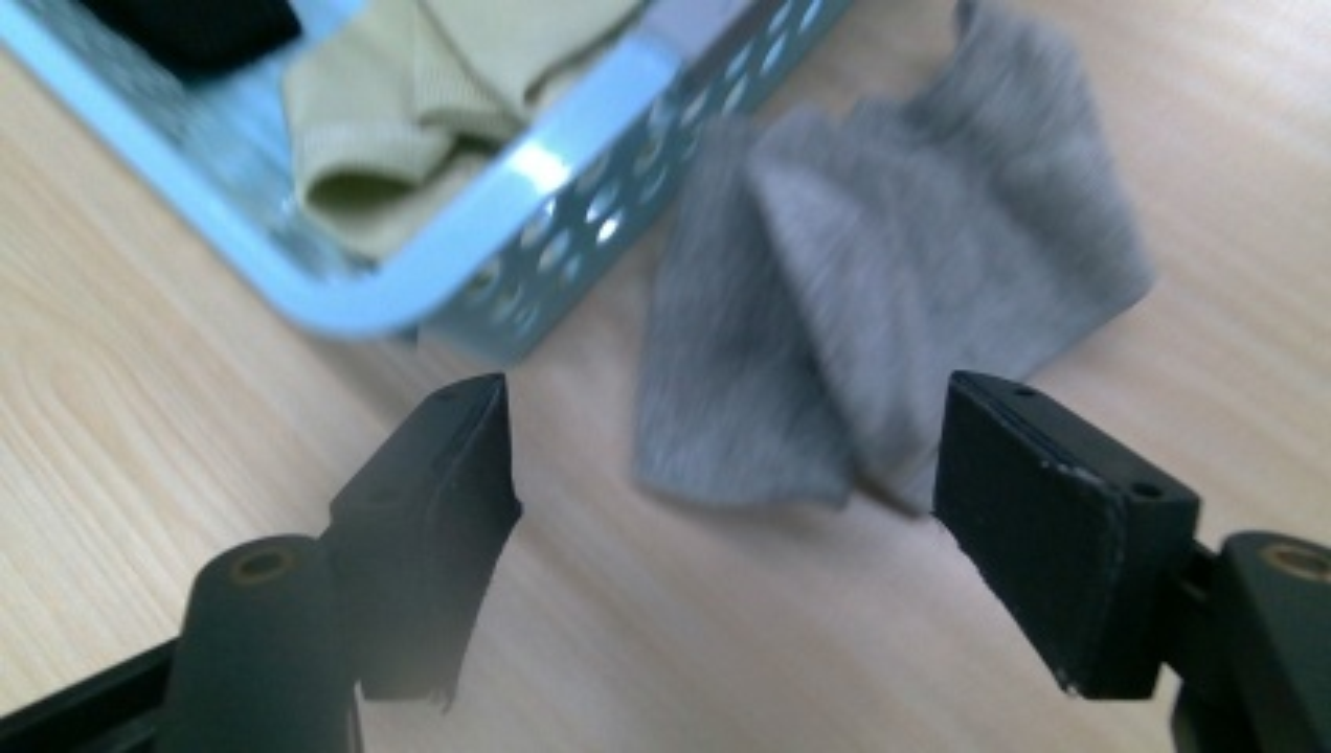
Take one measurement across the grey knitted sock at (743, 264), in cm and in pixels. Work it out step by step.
Real size ≈ 9.7 cm
Opposite edges: (743, 123), (743, 503)
Size in pixels = 503 - 123 = 380 px
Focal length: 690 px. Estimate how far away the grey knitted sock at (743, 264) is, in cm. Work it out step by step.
Depth = focal length · real size / size in pixels = 690 · 9.7 / 380 = 17.6 cm
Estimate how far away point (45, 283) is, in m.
0.20
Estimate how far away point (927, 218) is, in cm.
17.3
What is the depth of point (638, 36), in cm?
10.2
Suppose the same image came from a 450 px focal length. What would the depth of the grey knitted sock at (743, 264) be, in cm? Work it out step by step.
Depth = focal length · real size / size in pixels = 450 · 9.7 / 380 = 11.5 cm
